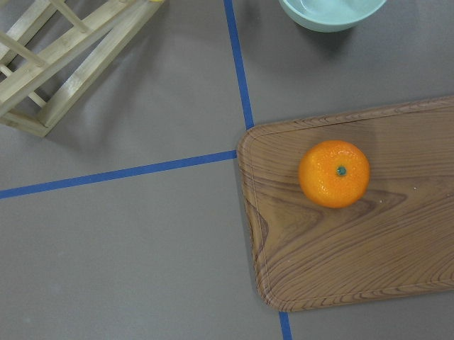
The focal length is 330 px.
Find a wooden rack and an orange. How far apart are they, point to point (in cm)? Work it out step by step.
Wooden rack: at (64, 64), depth ≈ 35.0 cm
Orange: at (333, 173), depth ≈ 32.9 cm
Offset in the image plane ≈ 30.2 cm
Depth offset = 35.0 - 32.9 = 2.1 cm
Total distance = √(offset in the image plane² + depth offset²) = √(30.2² + 2.1²) = 30.3 cm
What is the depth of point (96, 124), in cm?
41.3
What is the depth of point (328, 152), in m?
0.335
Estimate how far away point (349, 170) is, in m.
0.328
